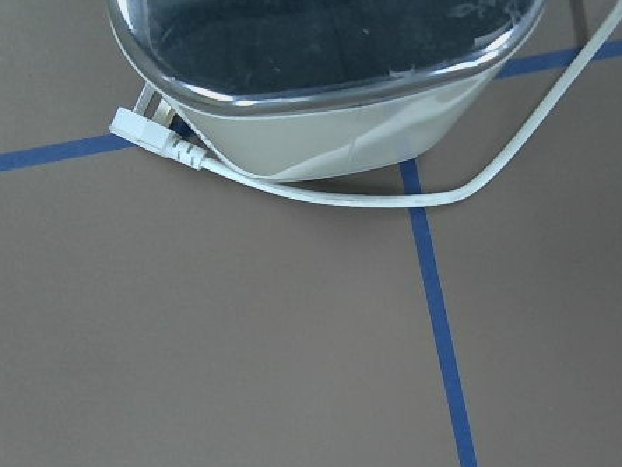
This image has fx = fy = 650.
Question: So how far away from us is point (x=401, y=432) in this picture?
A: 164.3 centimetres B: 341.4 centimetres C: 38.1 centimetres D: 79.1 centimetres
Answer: C: 38.1 centimetres

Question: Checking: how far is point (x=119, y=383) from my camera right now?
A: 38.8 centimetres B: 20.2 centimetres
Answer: A: 38.8 centimetres

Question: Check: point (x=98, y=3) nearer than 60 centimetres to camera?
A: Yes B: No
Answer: A: Yes

